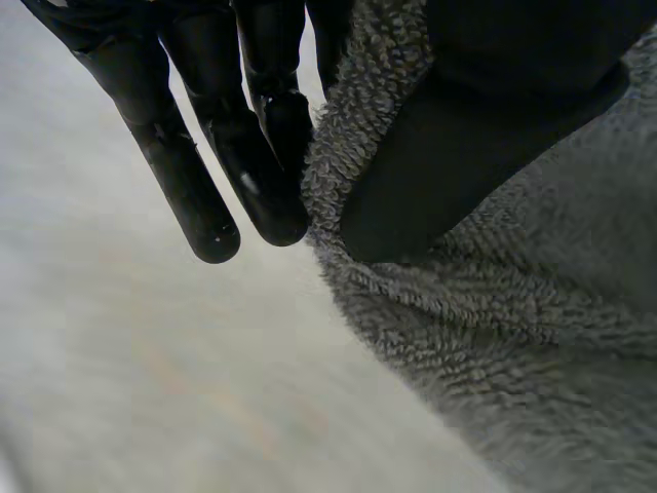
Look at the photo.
Prompt: How far away from the viewer does the surface at 303,376 sit? Use a full sentence.
Response: Relative to the camera, the surface at 303,376 sits at a depth of 52 centimeters.

Prompt: i need the depth for the surface at 308,295
Use a full sentence.
Response: The camera sees the surface at 308,295 at a depth of 55 centimeters.

Prompt: Distance of the surface at 84,361 relative to the surface at 303,376? Use a full sentence.
Response: Between the surface at 303,376 and the surface at 84,361, the distance is 31 centimeters.

Prompt: Estimate the camera's range to the surface at 112,293. Use a full sentence.
Response: The photo places the surface at 112,293 at a depth of 59 centimeters.

Prompt: At what distance from the camera does the surface at 51,371 appear? Use a full sentence.
Response: Along the camera's viewing axis, the surface at 51,371 is 56 centimeters out.

Prompt: Check which of the surface at 445,461 and the surface at 84,361 is farther from the camera. Use a full sentence.
Response: Depth comparison of the surface at 445,461 and the surface at 84,361: the farther is the surface at 84,361.

